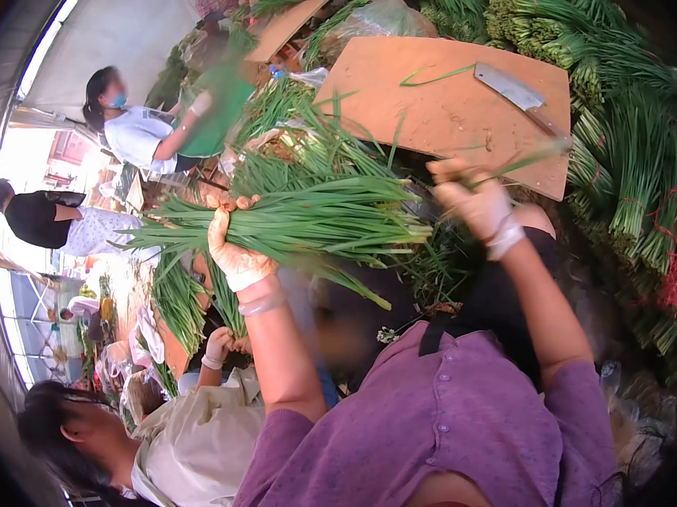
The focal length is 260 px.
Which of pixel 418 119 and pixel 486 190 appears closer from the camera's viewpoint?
pixel 486 190

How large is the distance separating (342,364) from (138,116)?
1.31 metres

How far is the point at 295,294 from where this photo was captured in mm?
642

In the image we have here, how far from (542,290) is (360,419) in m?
0.26

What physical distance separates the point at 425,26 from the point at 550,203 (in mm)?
943

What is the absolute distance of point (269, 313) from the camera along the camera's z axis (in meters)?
0.33

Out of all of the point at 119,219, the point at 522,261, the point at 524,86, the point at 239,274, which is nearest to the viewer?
the point at 522,261

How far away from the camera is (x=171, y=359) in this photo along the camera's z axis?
2.788ft

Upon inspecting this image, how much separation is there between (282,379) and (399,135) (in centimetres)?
52.8

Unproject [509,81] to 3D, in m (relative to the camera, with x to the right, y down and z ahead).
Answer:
(0.405, -0.400, 0.410)

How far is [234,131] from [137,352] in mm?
1210

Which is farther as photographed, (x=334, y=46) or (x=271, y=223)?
(x=334, y=46)

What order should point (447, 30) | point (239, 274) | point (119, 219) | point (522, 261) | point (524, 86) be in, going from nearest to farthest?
point (522, 261)
point (239, 274)
point (524, 86)
point (447, 30)
point (119, 219)

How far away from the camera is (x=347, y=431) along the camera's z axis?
0.21 metres

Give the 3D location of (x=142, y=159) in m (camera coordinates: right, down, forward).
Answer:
(-0.850, -0.402, 0.837)

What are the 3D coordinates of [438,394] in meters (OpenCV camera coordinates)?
(0.103, 0.147, 0.228)

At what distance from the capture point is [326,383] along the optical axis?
2.201 ft

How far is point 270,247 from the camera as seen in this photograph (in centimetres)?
33.2

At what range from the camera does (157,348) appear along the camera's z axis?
35.28 inches

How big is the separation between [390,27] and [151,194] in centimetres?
215.6

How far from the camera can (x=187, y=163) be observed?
108.9 cm

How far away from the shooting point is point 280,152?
0.64m

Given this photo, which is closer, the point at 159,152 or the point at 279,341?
the point at 279,341
